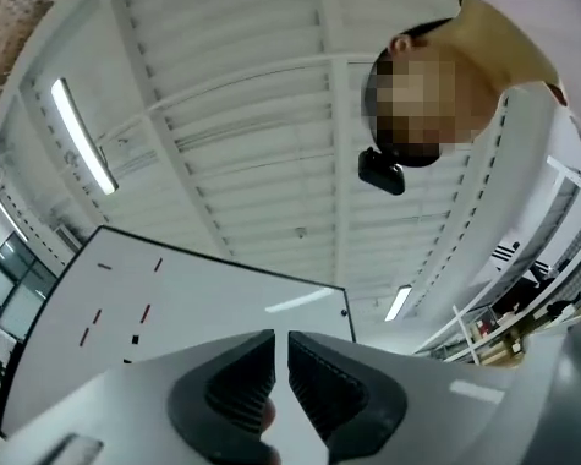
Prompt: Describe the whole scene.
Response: The view looks up at a high white ceiling with beams and long tube lights. Two dark gripper fingers are at the bottom, in front of a large white board with a dark frame and some red and black marks. A person with a blurred-out face leans in from the upper right, and cluttered shelving is visible at the right edge.

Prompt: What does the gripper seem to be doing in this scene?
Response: Holding or picking up a small object

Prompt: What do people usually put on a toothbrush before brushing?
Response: Toothpaste

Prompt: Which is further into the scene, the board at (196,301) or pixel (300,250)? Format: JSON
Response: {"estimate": "pixel (300,250)"}

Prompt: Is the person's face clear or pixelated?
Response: Pixelated

